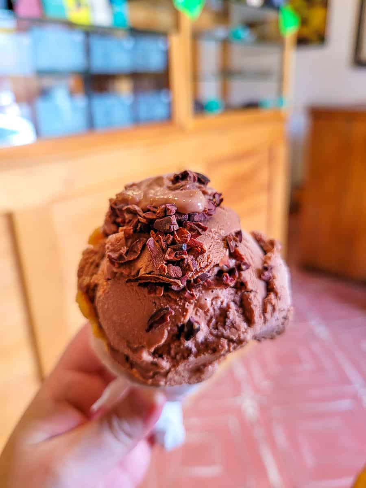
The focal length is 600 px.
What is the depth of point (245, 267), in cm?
20.9
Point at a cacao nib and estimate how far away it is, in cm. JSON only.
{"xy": [155, 279], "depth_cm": 20.1}
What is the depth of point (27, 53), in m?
0.34
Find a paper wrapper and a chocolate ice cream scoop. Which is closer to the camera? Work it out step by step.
Paper wrapper: pixel (170, 410), depth ≈ 25.9 cm
Chocolate ice cream scoop: pixel (179, 280), depth ≈ 19.8 cm
Depths: 19.8 < 25.9
Closer: chocolate ice cream scoop
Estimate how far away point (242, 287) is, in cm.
21.0
